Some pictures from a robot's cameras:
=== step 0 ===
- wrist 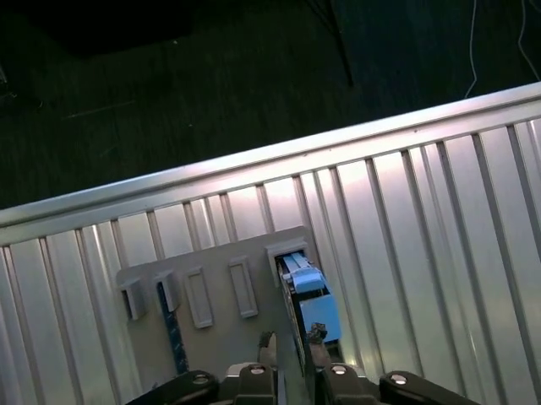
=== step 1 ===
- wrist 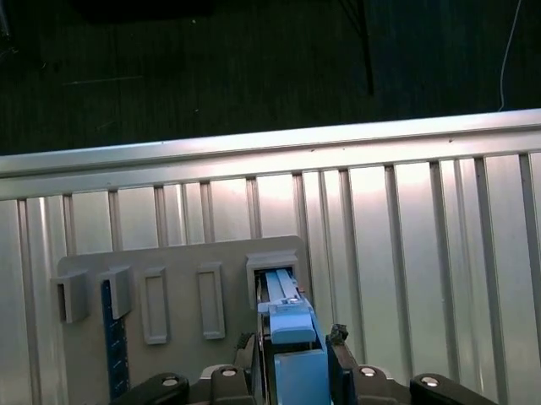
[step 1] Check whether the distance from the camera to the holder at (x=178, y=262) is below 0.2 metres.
No.
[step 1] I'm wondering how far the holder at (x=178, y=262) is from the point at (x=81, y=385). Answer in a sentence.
Taking depth into account, the point at (x=81, y=385) and the holder at (x=178, y=262) are 0.129 metres apart.
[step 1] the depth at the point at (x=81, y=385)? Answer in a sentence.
The distance from the camera to the point at (x=81, y=385) comes out to 0.272 metres.
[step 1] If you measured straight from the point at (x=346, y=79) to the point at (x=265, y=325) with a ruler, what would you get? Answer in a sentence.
The point at (x=346, y=79) and the point at (x=265, y=325) sit about 1.102 metres from each other.
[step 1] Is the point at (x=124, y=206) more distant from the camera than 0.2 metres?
Yes.
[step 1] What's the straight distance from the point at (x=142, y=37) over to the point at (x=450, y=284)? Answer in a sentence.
The actual distance between the point at (x=142, y=37) and the point at (x=450, y=284) is close to 1.168 metres.
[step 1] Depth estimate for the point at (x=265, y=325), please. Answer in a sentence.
The picture puts the point at (x=265, y=325) at a depth of 0.150 metres.
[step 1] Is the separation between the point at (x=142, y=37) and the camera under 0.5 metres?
No.
